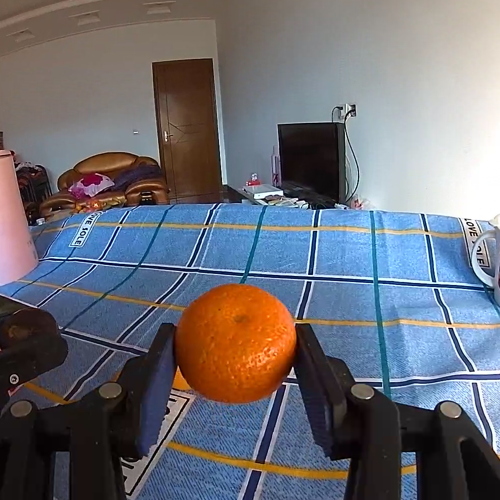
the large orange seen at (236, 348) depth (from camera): 0.097 m
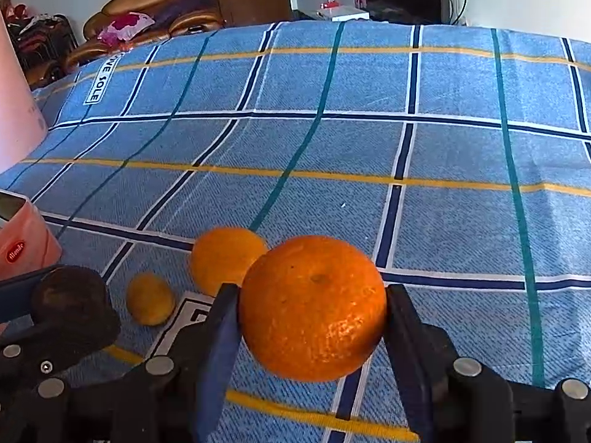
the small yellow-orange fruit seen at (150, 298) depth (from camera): 0.169 m
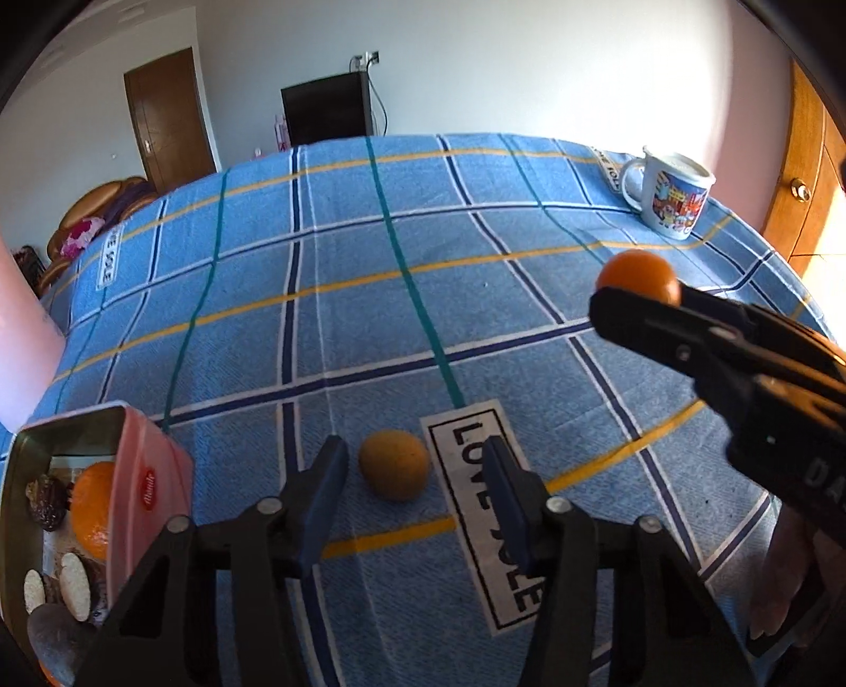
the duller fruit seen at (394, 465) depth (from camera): 0.109 m
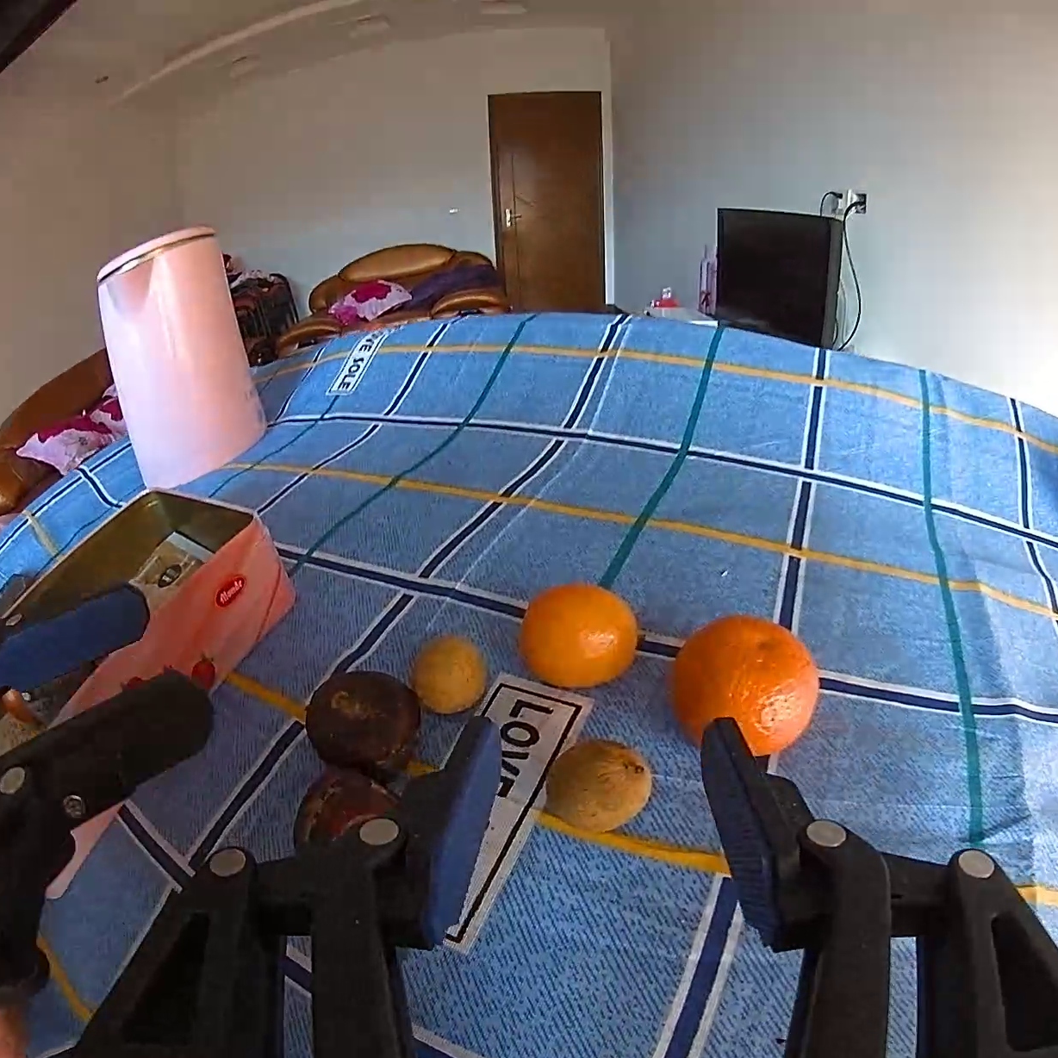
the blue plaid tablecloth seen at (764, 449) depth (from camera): 0.307 m
